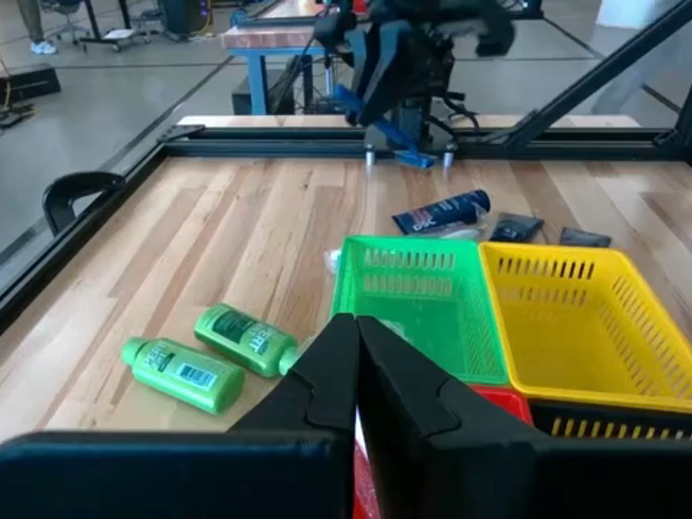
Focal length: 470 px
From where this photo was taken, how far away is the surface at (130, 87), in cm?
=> The depth is 412.9cm.
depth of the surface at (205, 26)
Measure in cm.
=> About 521.5cm.
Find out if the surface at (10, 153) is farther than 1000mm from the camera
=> Yes
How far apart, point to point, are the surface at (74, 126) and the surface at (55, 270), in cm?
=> The distance is about 357.6cm.
